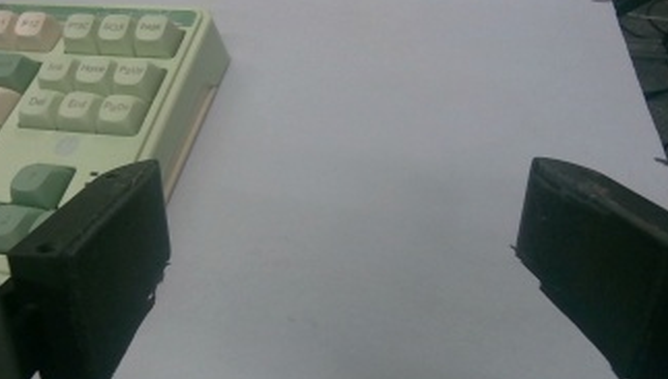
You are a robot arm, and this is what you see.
**Compute the depth of the surface at (197, 131) in camera coordinates. (in cm)**
Depth: 21.6 centimeters.

**Compute the depth of the surface at (65, 253) in camera coordinates. (in cm)**
Depth: 6.2 centimeters.

**Compute the depth of the surface at (50, 117) in camera coordinates. (in cm)**
Depth: 18.5 centimeters.

**Compute the depth of the surface at (644, 317) in camera coordinates. (in cm)**
Depth: 7.1 centimeters.

**Compute the depth of the surface at (391, 104) in camera coordinates. (in cm)**
Depth: 22.4 centimeters.

